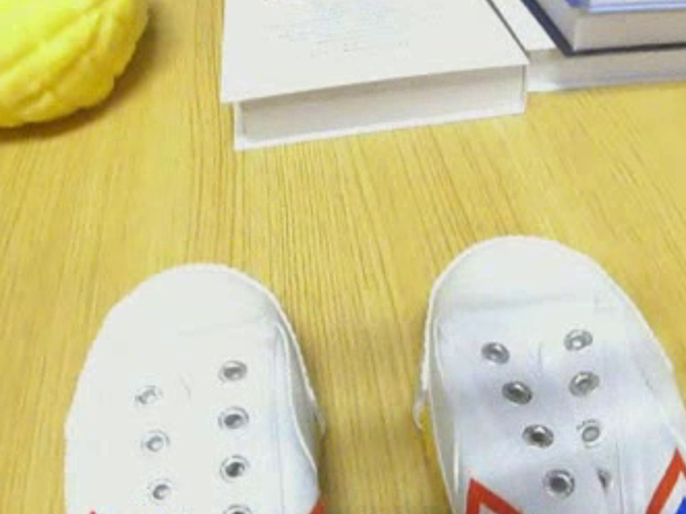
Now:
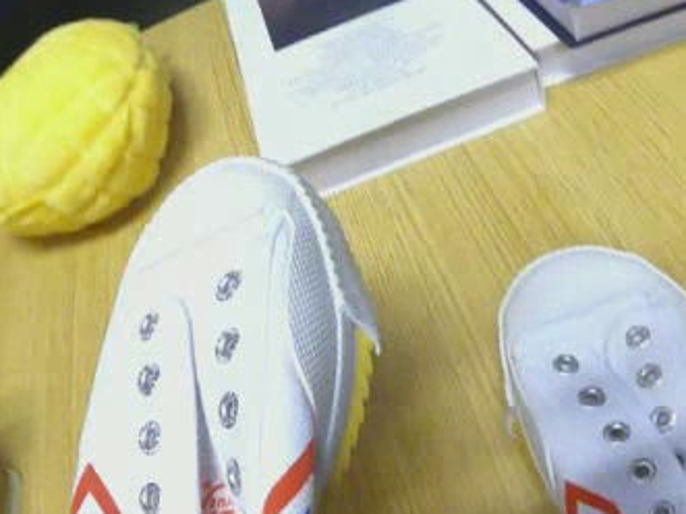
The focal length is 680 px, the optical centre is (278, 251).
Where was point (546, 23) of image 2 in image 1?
[545, 29]
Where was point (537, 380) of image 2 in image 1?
[460, 363]
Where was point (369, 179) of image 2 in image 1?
[327, 137]
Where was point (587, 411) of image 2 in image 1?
[510, 407]
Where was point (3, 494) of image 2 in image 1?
out of view
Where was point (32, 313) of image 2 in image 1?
out of view
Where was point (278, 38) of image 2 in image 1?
out of view
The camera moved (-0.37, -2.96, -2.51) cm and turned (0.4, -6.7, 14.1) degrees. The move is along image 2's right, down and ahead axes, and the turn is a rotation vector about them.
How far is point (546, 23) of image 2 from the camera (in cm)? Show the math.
In image 1: (545, 29)
Lens distortion: too large to triangulate
Depth by eye ≈ 36.4 cm
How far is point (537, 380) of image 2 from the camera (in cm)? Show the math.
In image 1: (460, 363)
Lens distortion: too large to triangulate
Depth by eye ≈ 23.0 cm
